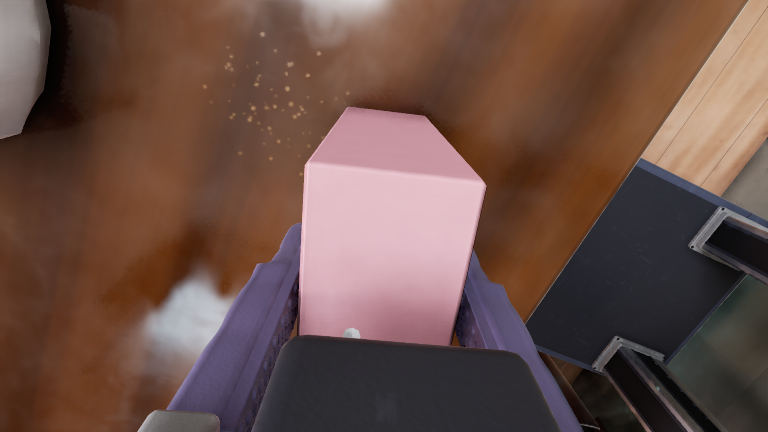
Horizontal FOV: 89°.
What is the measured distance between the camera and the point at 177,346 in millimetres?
290

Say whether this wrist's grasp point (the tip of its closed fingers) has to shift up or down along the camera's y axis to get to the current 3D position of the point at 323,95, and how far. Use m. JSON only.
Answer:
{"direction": "up", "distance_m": 0.084}

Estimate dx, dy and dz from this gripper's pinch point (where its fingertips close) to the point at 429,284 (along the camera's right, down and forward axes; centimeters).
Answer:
(1.5, 0.6, -5.6)

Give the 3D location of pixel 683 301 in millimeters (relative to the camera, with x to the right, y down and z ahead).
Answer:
(672, 192, 875)

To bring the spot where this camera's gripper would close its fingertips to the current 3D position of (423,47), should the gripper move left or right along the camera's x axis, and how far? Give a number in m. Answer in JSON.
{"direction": "right", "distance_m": 0.024}

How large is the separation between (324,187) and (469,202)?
3.8 centimetres

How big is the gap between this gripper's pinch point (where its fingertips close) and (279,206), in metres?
0.108

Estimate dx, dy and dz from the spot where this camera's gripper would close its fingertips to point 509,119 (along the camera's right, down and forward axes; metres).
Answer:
(0.077, -0.071, 0.065)

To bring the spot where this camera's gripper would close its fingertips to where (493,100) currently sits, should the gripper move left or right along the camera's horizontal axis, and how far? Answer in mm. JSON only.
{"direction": "right", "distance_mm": 66}

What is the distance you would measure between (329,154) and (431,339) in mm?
63

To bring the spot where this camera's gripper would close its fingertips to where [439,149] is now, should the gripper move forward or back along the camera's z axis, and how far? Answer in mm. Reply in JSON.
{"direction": "back", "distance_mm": 32}

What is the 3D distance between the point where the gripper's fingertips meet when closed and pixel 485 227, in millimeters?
114

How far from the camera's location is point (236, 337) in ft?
0.305

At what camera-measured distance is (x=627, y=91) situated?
0.228 metres

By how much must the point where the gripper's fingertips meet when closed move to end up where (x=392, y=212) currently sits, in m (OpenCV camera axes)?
(0.004, -0.015, -0.064)

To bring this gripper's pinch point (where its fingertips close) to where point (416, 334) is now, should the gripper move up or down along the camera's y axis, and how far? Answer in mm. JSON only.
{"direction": "down", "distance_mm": 22}

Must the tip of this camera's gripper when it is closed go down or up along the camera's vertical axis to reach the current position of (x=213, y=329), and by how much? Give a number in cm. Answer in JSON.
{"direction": "down", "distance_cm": 6.9}

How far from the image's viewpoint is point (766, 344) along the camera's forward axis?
83.5cm

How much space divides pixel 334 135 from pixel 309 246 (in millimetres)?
47

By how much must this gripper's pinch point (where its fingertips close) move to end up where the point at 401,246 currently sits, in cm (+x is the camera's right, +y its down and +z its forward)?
(0.7, -0.5, -6.0)
